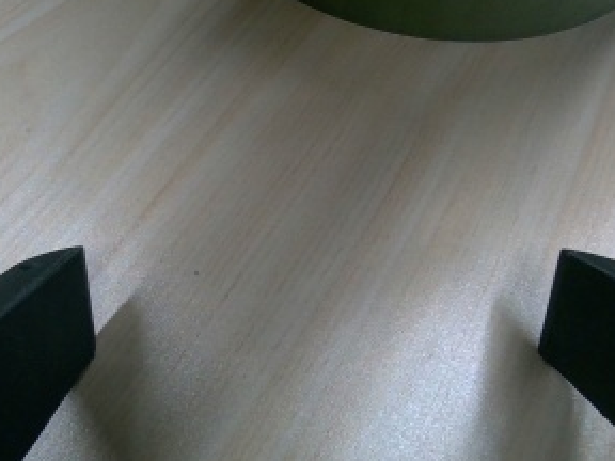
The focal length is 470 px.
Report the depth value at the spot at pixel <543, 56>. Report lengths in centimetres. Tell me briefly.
Around 14.2 centimeters.
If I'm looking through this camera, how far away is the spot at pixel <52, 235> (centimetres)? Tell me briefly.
Close to 10.5 centimeters.
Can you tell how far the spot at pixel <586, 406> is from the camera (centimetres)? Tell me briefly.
Roughly 9.7 centimeters.
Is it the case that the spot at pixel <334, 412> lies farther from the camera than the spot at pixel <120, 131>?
No
